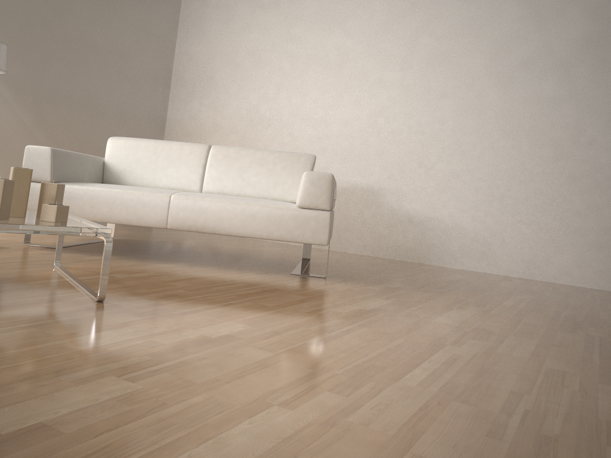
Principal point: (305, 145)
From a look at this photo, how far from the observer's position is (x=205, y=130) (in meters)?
5.61

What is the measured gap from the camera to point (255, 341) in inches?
58.9

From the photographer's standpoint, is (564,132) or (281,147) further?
(281,147)

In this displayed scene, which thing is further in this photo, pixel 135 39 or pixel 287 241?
pixel 135 39

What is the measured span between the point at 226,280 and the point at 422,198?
7.56 ft

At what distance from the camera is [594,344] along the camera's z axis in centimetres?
188

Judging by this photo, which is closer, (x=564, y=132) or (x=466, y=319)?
(x=466, y=319)

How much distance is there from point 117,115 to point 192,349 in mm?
4348

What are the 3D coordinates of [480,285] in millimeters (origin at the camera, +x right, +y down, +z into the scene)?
(1088, 869, 3245)

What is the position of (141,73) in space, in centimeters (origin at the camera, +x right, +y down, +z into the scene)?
(-175, -77, 558)

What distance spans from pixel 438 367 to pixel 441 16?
3611 mm

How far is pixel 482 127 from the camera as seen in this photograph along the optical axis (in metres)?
4.20

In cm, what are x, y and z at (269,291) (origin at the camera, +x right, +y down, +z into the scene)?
(-16, 65, 232)

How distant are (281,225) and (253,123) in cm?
263

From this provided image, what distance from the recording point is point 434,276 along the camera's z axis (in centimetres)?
348

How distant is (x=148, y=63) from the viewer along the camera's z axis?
18.6 feet

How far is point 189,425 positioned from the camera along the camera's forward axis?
0.92 m

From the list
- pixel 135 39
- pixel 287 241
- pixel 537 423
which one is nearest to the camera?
pixel 537 423

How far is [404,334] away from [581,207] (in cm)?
263

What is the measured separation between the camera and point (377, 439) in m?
0.94

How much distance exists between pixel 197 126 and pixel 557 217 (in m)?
3.62

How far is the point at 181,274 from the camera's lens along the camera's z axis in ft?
8.34

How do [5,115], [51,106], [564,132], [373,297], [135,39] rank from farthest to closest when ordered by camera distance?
[135,39], [51,106], [5,115], [564,132], [373,297]
